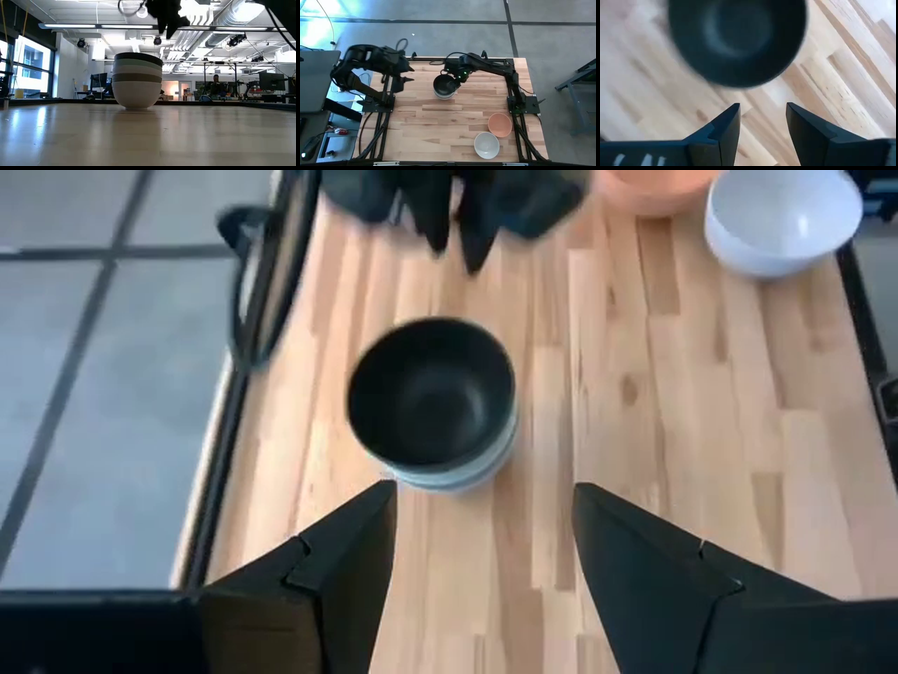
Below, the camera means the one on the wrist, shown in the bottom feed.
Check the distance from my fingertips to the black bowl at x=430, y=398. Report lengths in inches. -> 13.2
